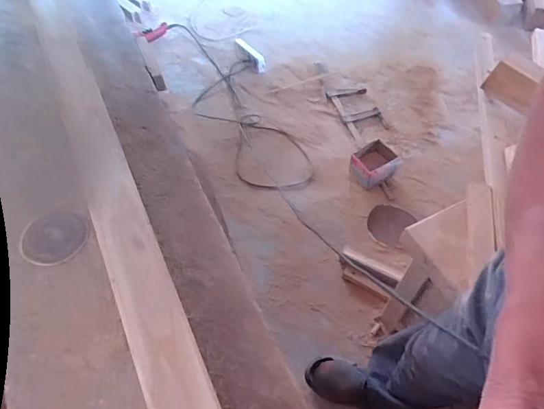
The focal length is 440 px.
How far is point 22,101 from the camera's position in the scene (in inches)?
30.58

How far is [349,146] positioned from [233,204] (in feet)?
1.737

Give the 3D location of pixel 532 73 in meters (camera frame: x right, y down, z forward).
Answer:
(0.555, -0.279, 0.931)

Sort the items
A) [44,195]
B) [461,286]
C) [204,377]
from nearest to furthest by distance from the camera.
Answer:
1. [204,377]
2. [44,195]
3. [461,286]

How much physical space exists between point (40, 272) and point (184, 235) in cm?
20.0

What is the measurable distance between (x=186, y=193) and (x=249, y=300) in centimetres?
20.8

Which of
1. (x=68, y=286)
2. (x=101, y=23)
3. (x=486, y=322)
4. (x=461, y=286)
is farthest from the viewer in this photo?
(x=101, y=23)

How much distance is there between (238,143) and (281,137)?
177mm

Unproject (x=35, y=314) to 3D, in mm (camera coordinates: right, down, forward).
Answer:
(-306, 142, 565)

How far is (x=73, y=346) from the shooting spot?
54.5 cm

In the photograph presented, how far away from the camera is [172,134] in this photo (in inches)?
30.19

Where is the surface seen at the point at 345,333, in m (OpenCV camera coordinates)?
(0.219, 0.383, 1.294)

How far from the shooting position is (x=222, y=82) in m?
1.868

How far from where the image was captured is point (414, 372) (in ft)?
2.649

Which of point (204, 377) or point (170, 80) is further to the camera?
point (170, 80)

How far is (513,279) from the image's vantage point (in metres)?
0.301

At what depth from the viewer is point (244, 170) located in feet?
5.269

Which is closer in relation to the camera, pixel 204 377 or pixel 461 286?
pixel 204 377

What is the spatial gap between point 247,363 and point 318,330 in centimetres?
79.5

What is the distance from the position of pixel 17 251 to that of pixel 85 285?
117mm

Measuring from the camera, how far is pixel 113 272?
47.3 centimetres

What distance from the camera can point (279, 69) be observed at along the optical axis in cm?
203.2

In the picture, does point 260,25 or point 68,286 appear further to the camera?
point 260,25
